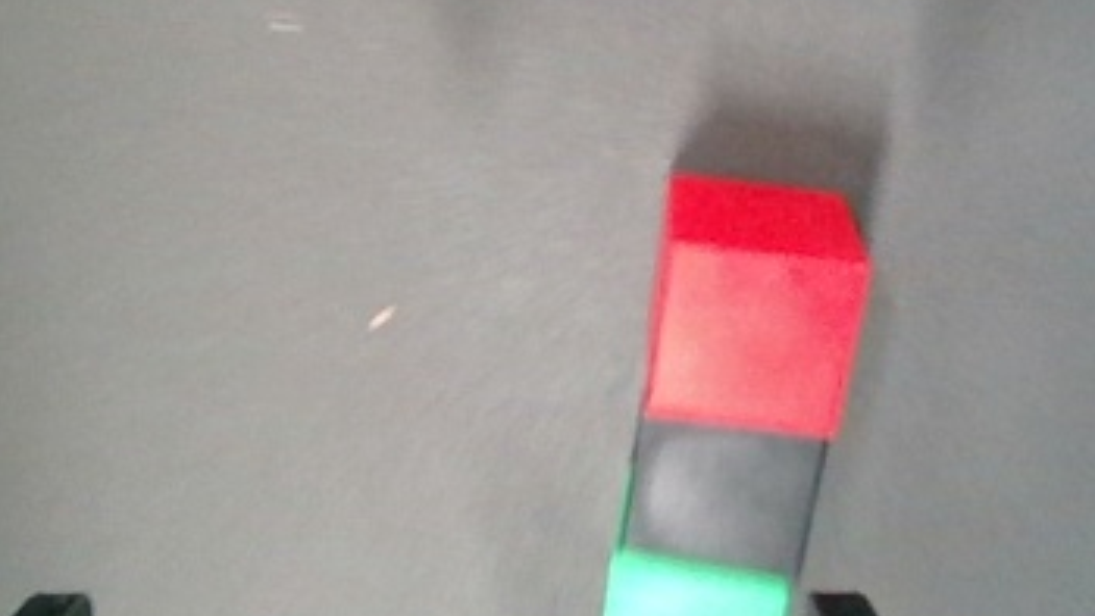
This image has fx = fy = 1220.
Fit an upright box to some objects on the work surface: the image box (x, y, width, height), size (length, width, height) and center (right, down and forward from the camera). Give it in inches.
- red block: [644, 175, 226, 266], [1.5, 1.4, 1.2], [1.5, -0.1, 9.1] in

